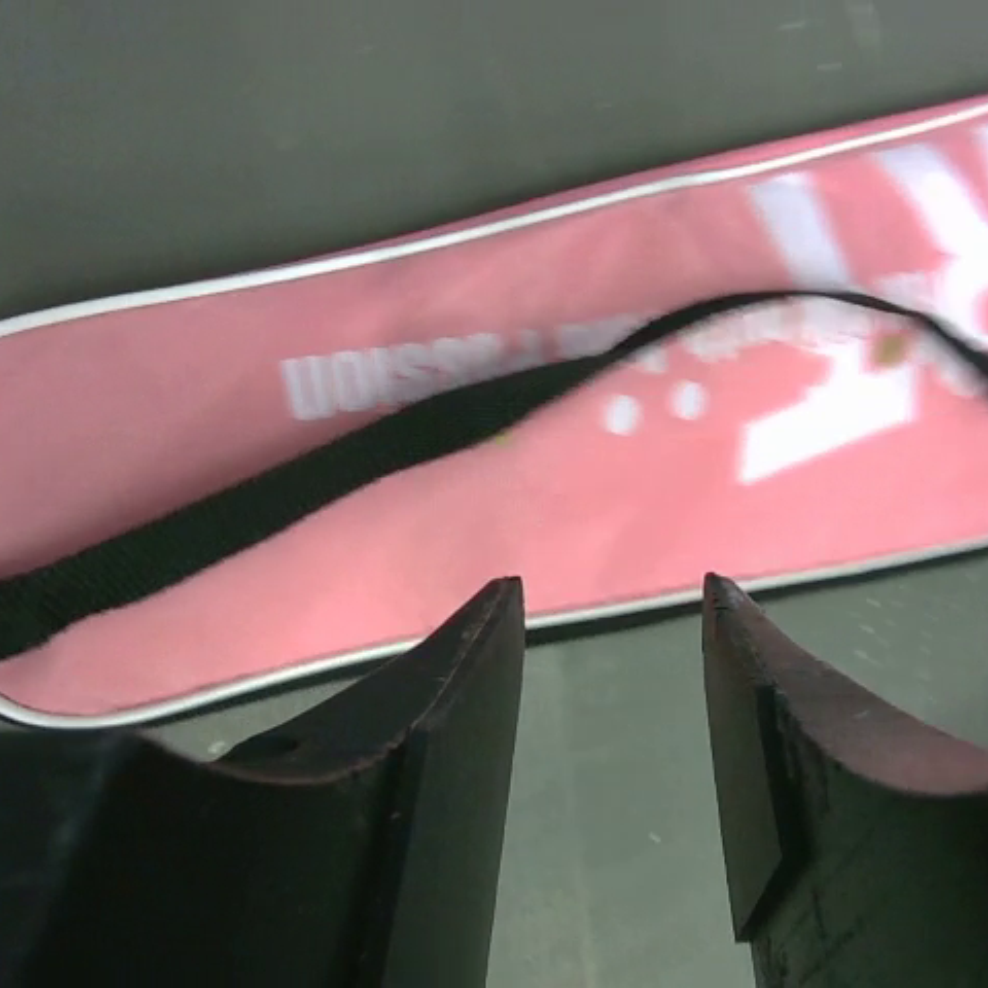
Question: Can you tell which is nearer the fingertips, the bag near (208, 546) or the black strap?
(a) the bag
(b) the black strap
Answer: a

